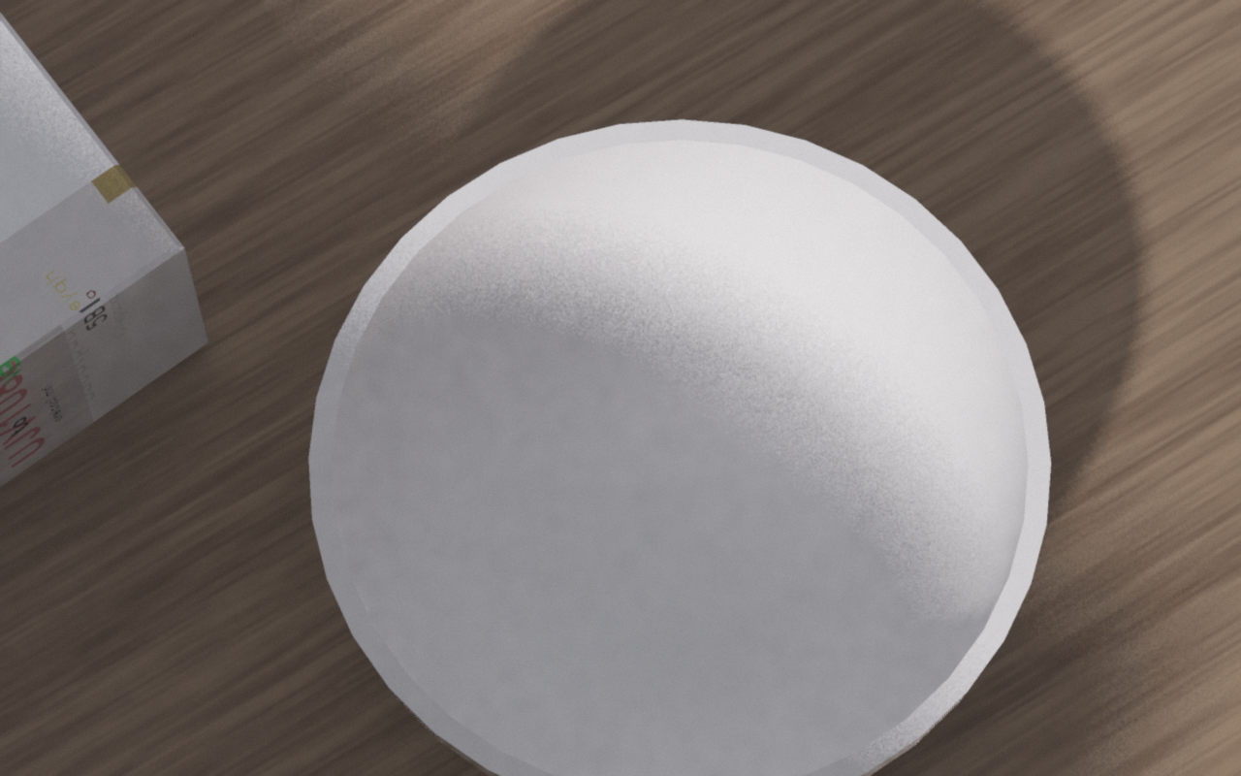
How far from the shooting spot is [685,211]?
0.679 m

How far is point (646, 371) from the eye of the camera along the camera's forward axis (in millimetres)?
686

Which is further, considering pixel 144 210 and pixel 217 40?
pixel 217 40

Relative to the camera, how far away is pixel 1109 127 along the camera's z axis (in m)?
0.703

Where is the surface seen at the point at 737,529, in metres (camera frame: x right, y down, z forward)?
(0.016, 0.020, 0.678)

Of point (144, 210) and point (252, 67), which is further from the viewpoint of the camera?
point (252, 67)

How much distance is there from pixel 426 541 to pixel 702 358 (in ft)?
0.158

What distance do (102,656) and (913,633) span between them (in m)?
0.112

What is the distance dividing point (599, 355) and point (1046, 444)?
0.070 meters

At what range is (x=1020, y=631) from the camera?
67.6 centimetres

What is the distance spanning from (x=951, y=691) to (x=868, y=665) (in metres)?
0.029

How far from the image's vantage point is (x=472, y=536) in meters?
0.676

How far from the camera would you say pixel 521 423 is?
0.683 m

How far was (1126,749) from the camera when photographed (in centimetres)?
67.0

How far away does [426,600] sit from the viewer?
667mm

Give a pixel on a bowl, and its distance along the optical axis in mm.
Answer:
[680, 462], 681 mm

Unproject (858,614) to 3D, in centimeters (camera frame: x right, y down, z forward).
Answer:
(3.3, 3.1, 67.2)
